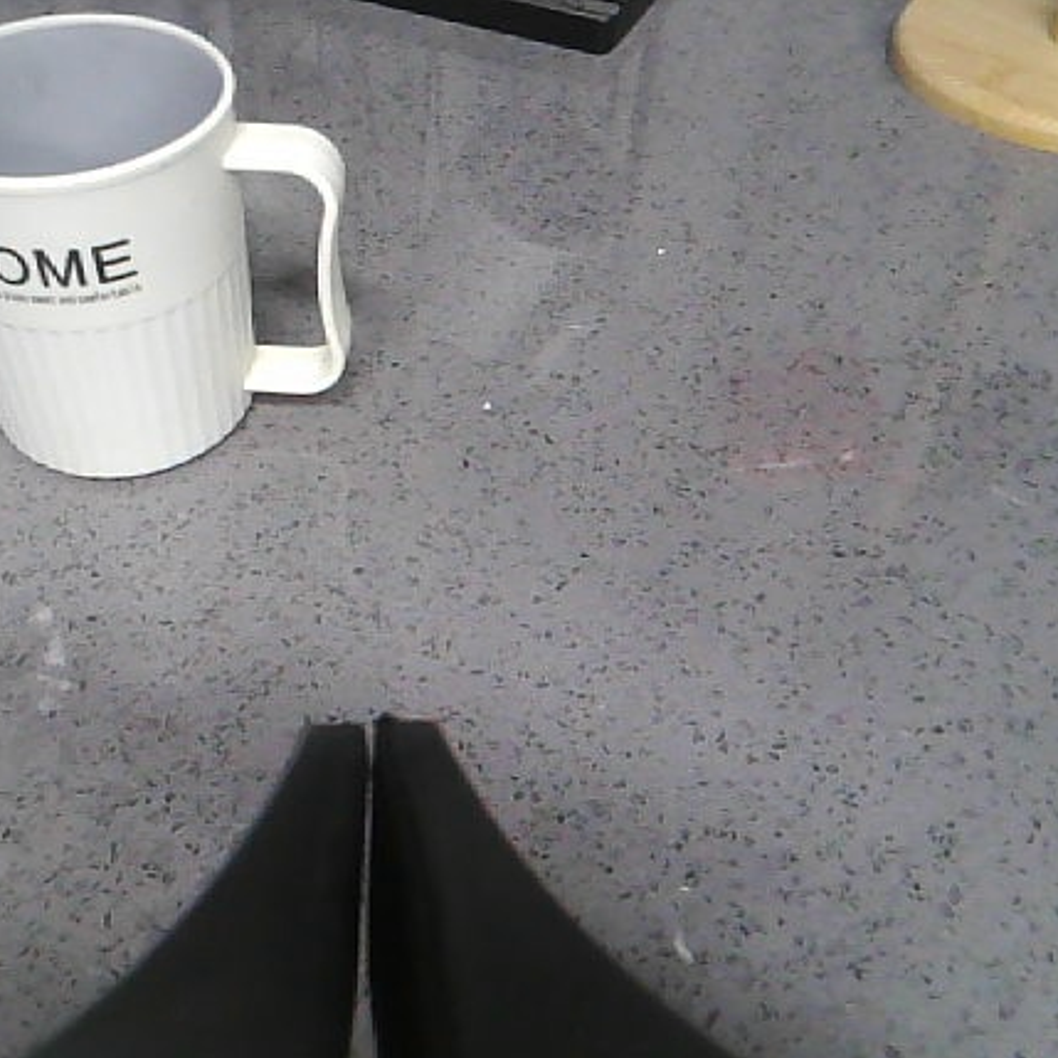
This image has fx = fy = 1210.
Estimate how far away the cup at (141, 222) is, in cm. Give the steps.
True span ~ 11.9 cm
Opposite edges: (62, 15), (224, 437)
Span in pixels = sqrt((224 - 62)**2 + (437 - 15)**2) = 452 px
Depth = focal length * true span / span in pixels = 1210 * 11.9 / 452 = 31.9 cm
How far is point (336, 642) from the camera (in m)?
0.30
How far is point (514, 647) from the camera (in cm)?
29.7
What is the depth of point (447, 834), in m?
0.09
